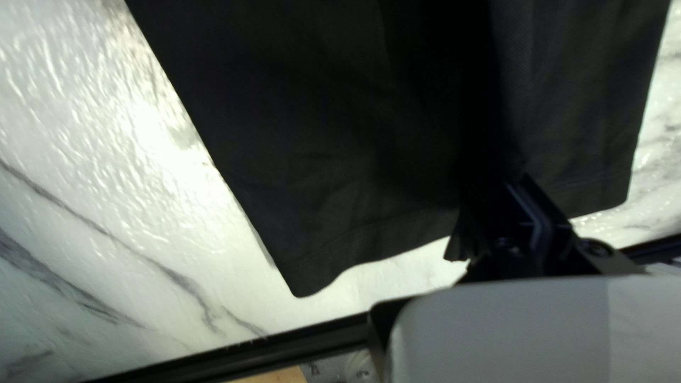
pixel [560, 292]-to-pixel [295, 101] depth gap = 3.4 in
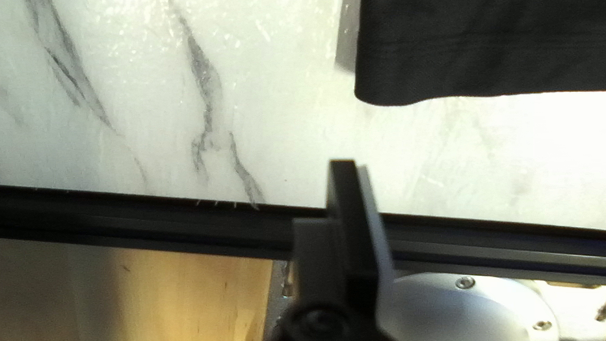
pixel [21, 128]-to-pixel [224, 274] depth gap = 2.9 in
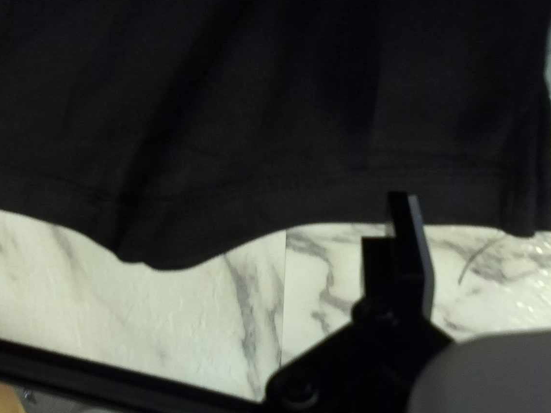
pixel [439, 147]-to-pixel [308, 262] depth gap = 2.1 in
